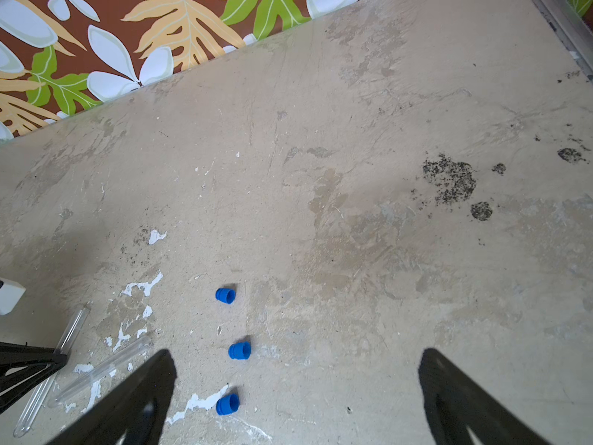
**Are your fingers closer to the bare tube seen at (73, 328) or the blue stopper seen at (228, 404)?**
the blue stopper

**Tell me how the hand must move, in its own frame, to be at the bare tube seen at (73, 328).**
12.4 inches left, 7.6 inches down, 7.3 inches forward

